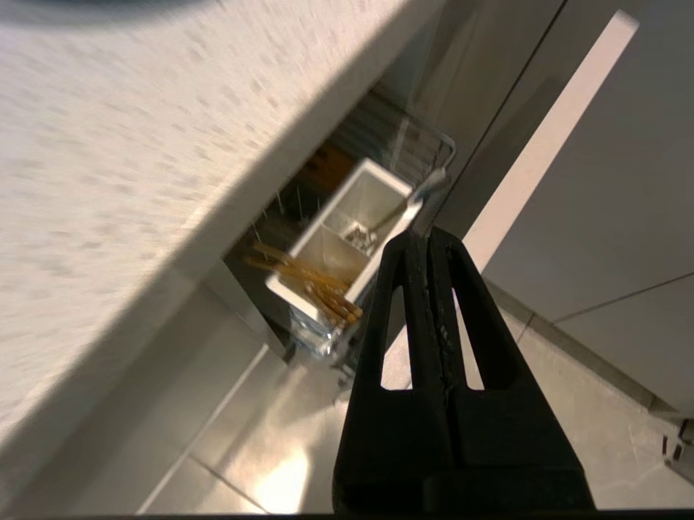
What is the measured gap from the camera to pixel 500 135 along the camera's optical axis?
0.555 metres

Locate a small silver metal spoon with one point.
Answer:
[386,217]

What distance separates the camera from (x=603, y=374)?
98.0 centimetres

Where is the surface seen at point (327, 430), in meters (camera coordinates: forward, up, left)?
(0.973, -0.350, 0.039)

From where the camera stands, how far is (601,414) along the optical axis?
96.9 centimetres

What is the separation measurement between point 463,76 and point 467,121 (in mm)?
68

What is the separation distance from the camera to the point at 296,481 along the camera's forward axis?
0.956 meters

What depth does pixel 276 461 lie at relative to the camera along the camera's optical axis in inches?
37.95

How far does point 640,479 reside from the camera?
0.943 metres

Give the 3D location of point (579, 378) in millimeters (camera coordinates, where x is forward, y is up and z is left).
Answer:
(980, -256, -503)

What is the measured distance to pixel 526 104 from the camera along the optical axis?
1.626ft

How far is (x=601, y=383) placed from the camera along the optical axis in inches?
38.54

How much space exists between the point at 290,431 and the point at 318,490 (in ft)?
0.420
